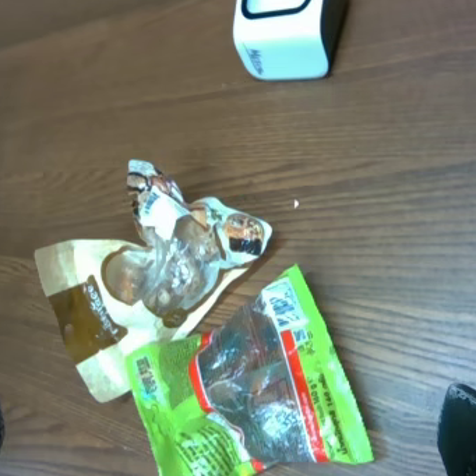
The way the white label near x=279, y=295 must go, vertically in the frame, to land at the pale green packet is down.
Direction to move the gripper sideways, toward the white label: right.
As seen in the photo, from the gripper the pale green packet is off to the right.
